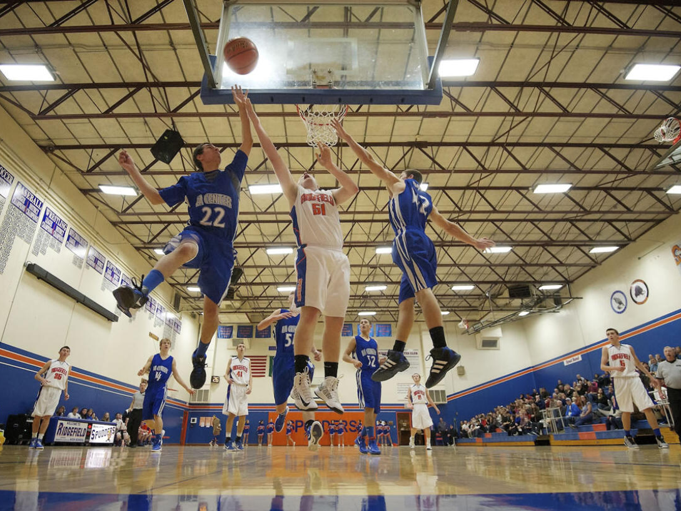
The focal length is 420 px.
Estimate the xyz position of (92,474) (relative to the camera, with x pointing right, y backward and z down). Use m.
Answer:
(-1.19, -1.97, 1.05)

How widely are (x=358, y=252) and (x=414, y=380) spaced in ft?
30.4

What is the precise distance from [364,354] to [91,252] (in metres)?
12.1

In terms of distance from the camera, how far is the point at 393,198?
401 cm

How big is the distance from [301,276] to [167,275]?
105 centimetres

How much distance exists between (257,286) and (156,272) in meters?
19.7

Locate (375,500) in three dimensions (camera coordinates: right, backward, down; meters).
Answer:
(0.10, -1.22, 0.71)

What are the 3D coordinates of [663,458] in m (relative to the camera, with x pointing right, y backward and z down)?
(2.71, -3.56, 1.71)

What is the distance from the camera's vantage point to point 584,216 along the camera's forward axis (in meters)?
16.9

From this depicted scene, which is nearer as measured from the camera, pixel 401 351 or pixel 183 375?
pixel 401 351

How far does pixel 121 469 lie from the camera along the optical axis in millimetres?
2373

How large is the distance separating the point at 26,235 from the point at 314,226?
1136 centimetres

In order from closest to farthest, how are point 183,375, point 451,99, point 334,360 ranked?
point 334,360, point 451,99, point 183,375

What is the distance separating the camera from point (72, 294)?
13093mm

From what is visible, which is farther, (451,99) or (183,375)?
(183,375)

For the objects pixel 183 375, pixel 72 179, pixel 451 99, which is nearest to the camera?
pixel 451 99

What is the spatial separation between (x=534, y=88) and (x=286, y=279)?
14.9 metres

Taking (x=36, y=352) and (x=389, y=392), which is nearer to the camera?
(x=36, y=352)

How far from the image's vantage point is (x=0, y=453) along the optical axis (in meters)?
4.09

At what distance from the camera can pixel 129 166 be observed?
3455 millimetres

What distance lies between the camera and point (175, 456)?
4.67m

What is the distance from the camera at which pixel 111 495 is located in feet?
4.02

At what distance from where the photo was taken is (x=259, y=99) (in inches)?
169
